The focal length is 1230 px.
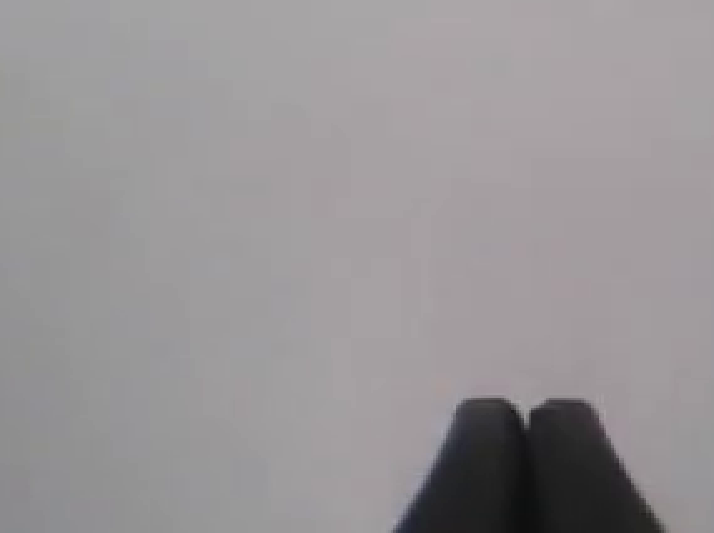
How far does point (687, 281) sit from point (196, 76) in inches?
7.99

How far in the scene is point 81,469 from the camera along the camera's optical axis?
1.365 ft

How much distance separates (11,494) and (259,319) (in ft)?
0.30

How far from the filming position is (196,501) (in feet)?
1.32

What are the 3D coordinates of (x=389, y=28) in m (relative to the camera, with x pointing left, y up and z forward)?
(-0.012, 0.092, 0.471)

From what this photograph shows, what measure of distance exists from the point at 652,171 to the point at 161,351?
0.18 m

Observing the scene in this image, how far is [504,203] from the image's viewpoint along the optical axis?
1.401ft

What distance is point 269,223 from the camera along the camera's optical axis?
0.44 metres

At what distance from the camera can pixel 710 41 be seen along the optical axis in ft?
1.43

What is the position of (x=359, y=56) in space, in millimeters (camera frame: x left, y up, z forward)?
(-1, 80, 468)

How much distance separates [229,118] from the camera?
46.7 centimetres

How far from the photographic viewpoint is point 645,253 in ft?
1.33

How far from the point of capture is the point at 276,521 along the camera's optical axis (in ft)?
1.29

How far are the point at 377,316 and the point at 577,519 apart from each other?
0.33m

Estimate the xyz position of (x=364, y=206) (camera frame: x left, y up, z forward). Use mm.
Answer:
(-3, 21, 438)

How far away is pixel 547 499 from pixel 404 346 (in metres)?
0.32

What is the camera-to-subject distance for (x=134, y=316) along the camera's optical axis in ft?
1.43

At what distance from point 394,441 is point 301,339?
49 millimetres
